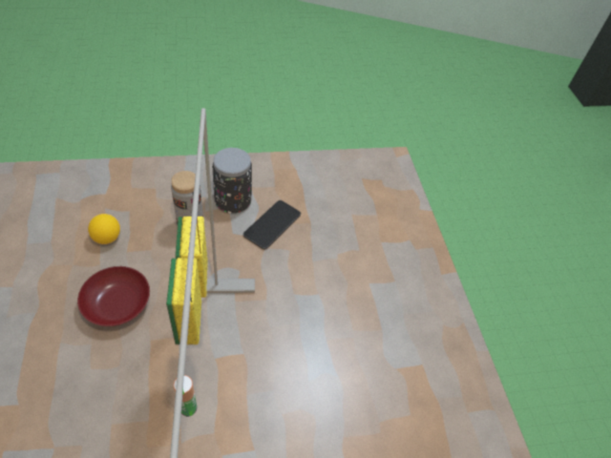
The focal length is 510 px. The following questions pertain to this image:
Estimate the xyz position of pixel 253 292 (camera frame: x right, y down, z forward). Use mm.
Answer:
(-110, 133, 1075)

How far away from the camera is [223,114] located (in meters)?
2.515

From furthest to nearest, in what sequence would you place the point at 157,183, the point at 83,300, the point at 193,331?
the point at 157,183 → the point at 83,300 → the point at 193,331

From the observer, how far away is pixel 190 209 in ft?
3.576

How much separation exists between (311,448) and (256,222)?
1.675 ft

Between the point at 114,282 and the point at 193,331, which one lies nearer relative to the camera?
the point at 193,331

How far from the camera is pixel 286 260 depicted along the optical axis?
1.139 m

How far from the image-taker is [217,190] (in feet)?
3.815

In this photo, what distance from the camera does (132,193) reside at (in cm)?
122.2

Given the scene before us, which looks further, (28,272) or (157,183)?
(157,183)

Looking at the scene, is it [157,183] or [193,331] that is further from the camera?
[157,183]

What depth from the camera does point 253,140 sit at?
2411 millimetres

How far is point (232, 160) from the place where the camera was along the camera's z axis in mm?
1129

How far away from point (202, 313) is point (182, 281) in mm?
470

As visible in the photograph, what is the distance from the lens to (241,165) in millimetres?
1122

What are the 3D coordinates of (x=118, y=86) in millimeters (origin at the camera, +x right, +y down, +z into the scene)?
(-950, -725, 2579)

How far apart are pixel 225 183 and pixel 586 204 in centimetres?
187.6

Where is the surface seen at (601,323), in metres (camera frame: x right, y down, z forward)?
(1.097, 0.352, 1.946)

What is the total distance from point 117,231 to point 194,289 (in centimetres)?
59.1

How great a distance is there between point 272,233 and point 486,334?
1.070m

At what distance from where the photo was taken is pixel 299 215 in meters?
1.216

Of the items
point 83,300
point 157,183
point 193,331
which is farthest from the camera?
point 157,183

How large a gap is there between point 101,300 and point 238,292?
27.6 centimetres
